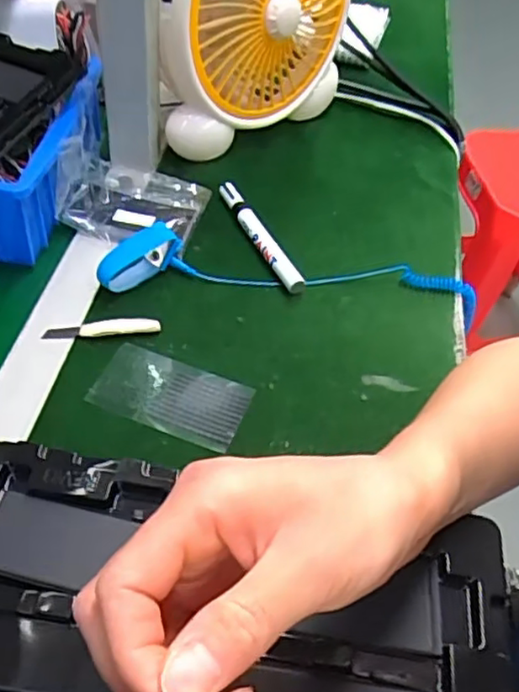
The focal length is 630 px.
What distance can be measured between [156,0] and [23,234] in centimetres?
20.9

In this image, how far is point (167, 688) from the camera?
171 millimetres

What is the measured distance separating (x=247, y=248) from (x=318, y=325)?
0.099 meters

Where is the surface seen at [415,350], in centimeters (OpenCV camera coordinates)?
(12.4, 0.4, 50.8)

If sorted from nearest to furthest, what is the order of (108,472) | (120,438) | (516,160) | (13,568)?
1. (13,568)
2. (108,472)
3. (120,438)
4. (516,160)

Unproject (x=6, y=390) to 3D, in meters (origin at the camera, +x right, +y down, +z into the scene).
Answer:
(-0.177, 0.031, 0.436)

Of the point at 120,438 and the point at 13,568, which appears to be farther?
the point at 120,438

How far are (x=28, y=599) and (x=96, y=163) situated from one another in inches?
15.89

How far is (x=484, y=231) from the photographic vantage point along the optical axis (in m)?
1.148

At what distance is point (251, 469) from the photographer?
0.212m

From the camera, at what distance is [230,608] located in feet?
0.605

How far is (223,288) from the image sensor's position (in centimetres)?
52.5

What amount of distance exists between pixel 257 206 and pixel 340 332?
162mm

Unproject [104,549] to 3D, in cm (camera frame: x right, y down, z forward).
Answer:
(-7.7, 10.1, 30.8)

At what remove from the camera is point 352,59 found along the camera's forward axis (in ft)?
2.452

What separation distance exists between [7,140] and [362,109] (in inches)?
16.00

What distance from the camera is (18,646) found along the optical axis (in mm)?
284

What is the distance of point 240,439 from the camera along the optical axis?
43.8 cm

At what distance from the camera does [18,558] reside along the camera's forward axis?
11.85 inches

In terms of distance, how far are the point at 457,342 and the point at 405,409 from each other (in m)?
0.088

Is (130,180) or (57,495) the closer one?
(57,495)

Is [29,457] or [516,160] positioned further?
[516,160]

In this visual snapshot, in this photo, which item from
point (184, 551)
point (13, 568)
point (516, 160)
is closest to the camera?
point (184, 551)
